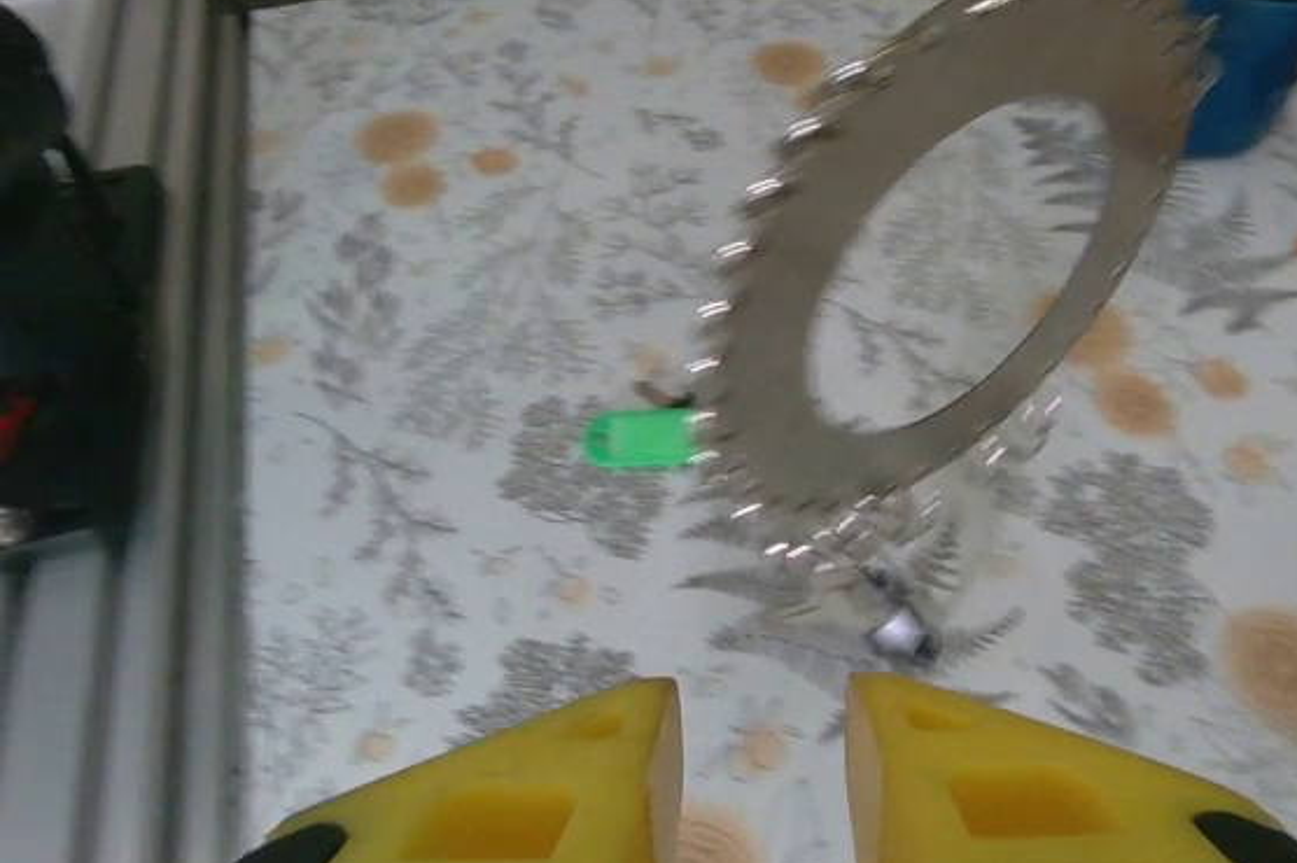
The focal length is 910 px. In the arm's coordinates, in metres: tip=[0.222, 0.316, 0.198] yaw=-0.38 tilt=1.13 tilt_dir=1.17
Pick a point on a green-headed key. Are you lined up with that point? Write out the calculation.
Green-headed key: at (635, 439)
Spot straight below the gripper: below the image
Error right in the image ≈ -0.037 m
Error up in the image ≈ 0.161 m
Image right, in the arm's axes = (cos(yaw), sin(yaw)) = (cos(-0.38), sin(-0.38)) = (0.929, -0.371)
Image up, in the arm's axes = (-sin(yaw), cos(yaw)) = (0.371, 0.929)
Move = error right · image right + error up · image up = -0.037 · (0.929, -0.371) + 0.161 · (0.371, 0.929) = (0.025, 0.163) m
Goal = tip + move = (0.222, 0.316) + (0.025, 0.163) = (0.247, 0.479) m
Distance to move = √(0.025² + 0.163²) = 0.165 m
Lined up (within 0.02 m)? 0.165 ≥ 0.02, so no
